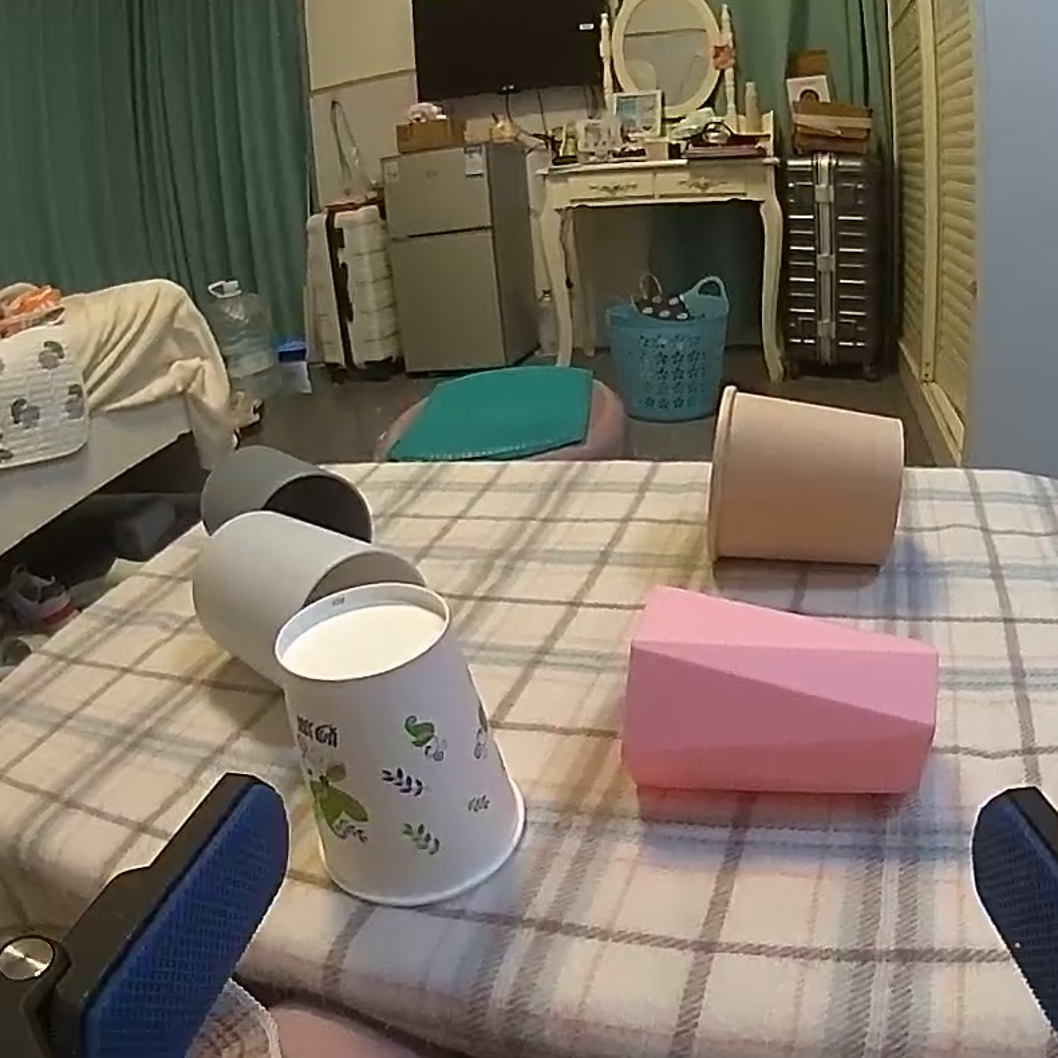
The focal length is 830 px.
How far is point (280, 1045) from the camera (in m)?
0.192
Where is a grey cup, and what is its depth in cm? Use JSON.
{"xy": [275, 492], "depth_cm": 38.1}
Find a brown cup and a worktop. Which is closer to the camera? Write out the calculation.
Brown cup: at (810, 478), depth: about 37.2 cm
Worktop: at (837, 893), depth: about 22.8 cm
Comparison: 22.8 < 37.2
Closer: worktop
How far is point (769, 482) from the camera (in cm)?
37.4
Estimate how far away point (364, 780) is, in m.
0.217
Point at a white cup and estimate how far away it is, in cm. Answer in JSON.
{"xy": [268, 585], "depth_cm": 30.5}
